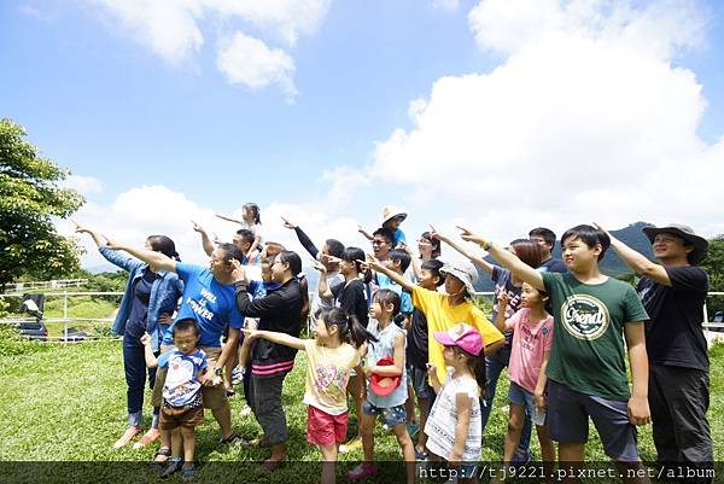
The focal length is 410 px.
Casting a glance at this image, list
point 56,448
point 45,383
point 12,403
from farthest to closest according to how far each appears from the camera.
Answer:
point 45,383 → point 12,403 → point 56,448

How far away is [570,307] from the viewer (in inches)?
112

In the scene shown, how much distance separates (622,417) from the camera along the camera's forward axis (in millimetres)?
2695

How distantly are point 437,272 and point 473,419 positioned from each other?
1387 mm

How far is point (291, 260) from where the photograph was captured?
393cm

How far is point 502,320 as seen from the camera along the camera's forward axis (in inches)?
149

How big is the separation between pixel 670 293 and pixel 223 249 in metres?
3.94

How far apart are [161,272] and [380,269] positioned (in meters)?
2.45

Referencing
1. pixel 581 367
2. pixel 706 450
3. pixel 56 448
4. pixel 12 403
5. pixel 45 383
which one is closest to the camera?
pixel 581 367

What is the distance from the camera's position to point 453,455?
2.87m

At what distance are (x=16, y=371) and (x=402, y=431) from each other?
8586mm

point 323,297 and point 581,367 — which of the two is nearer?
point 581,367

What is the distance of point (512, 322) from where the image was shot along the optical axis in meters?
3.79

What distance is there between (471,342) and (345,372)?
105 centimetres

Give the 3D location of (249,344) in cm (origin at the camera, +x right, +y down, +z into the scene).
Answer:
(-111, 101, 407)

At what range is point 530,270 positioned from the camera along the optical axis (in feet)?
9.59

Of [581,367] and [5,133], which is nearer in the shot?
[581,367]

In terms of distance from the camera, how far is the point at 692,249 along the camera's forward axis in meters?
3.34

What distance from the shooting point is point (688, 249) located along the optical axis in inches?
132

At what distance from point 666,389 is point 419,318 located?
2122mm

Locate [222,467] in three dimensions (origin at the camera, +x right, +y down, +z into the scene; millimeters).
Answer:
(-1317, 2132, 3920)

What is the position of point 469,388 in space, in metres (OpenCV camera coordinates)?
(0.77, 1.04, 2.96)

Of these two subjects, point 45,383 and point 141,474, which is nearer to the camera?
point 141,474
